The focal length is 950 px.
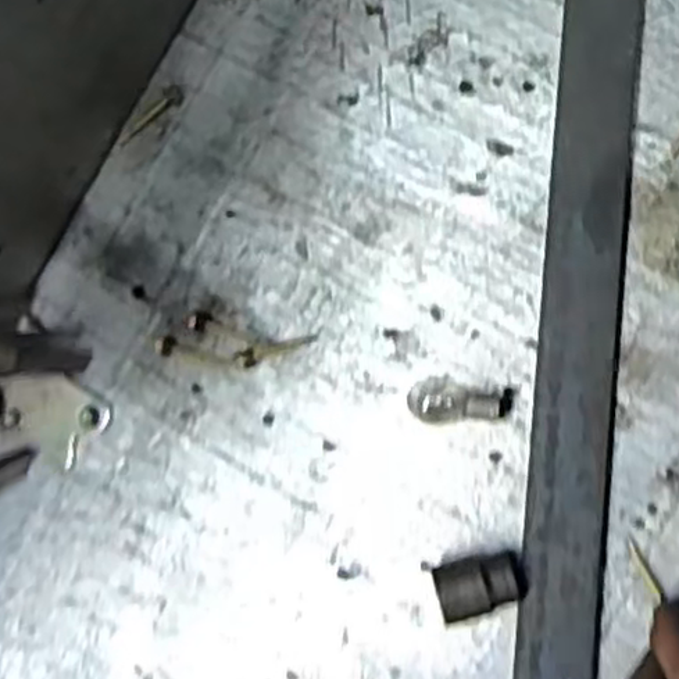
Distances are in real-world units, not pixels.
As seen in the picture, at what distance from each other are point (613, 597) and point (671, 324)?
0.450ft

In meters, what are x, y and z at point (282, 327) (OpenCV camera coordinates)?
(-0.029, -0.006, 0.497)

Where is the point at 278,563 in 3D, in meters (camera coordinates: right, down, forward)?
(-0.031, 0.114, 0.490)

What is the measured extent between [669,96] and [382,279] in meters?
0.171

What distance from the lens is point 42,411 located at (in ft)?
1.670

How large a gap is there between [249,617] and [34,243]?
0.731 feet

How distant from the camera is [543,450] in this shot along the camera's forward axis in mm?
460

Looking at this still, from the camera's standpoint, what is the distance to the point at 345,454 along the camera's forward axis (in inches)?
19.19

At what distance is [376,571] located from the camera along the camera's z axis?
18.88 inches

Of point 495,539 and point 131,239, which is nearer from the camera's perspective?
point 495,539

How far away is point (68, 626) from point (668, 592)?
0.308 metres

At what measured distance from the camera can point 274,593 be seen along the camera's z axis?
48.8cm

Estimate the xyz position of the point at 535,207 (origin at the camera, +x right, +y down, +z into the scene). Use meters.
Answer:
(0.099, -0.067, 0.477)

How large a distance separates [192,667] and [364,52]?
0.331 metres

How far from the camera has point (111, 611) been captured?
0.506m

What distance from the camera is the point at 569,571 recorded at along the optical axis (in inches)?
17.81

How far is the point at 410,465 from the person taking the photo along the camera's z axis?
1.575ft

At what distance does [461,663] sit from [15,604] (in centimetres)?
23.6

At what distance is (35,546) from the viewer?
515 mm
